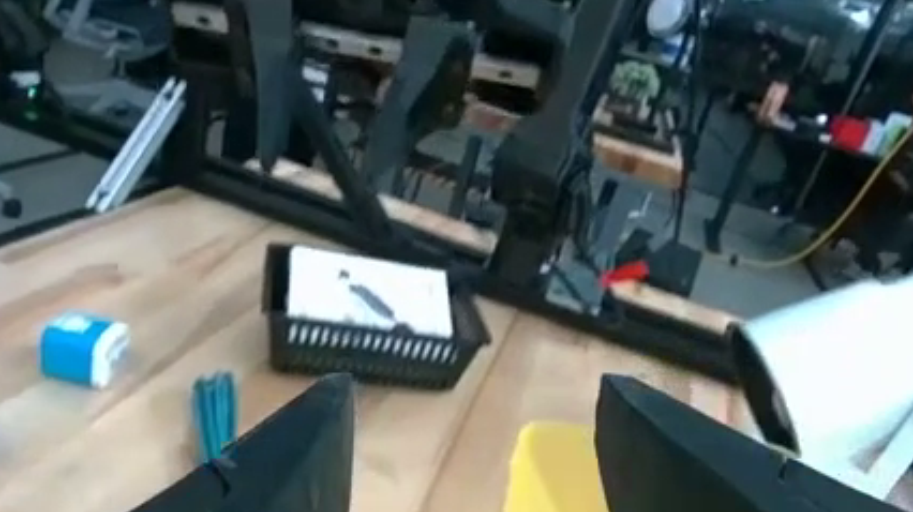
**Question:** Are the gripper fingertips closer than 70 centimetres to the white card at (363, 292)?
**Answer:** Yep

**Question:** How far ahead, along the approach direction, is the black basket at (320, 348) from the gripper fingers?
**Answer:** 32.1 centimetres

**Question:** Side offset from my fingertips to the black basket at (320, 348)?
**Answer:** Left 7.8 centimetres

